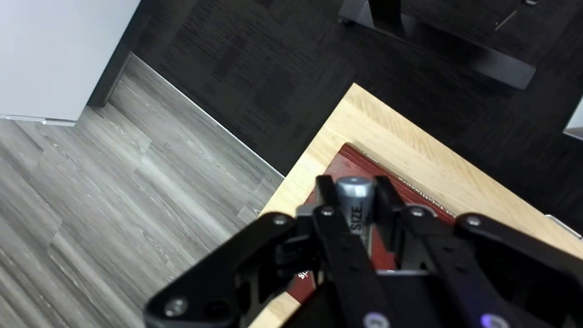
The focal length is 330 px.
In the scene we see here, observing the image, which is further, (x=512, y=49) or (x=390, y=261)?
(x=512, y=49)

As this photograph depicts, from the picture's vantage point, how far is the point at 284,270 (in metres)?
0.120

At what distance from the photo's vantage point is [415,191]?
0.377 m

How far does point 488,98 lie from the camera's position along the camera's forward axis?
1.150m

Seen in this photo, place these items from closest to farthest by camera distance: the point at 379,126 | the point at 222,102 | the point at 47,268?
the point at 379,126 → the point at 222,102 → the point at 47,268

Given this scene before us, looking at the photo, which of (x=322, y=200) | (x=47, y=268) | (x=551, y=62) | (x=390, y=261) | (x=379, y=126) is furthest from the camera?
(x=47, y=268)

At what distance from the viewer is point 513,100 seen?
112.9 cm

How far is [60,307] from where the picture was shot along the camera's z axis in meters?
1.819

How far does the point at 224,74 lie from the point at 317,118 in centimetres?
45.3

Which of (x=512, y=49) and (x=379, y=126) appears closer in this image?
(x=379, y=126)

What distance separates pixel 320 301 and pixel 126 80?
1752 millimetres

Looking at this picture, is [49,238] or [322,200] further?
[49,238]

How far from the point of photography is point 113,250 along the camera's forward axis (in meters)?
1.681

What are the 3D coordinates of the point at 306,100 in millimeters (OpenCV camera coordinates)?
(53, -256, 1333)

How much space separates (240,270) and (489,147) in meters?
1.271

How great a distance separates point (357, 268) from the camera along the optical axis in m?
0.089

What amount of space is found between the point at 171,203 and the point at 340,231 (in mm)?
1566

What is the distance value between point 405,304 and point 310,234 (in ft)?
0.145

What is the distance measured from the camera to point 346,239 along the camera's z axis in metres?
0.102

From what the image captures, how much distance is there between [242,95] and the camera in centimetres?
141.2

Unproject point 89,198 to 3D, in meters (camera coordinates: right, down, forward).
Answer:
(-1.038, 0.173, 1.705)

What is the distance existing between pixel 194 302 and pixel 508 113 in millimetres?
1310

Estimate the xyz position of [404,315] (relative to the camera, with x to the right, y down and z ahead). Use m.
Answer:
(0.027, 0.037, 0.082)
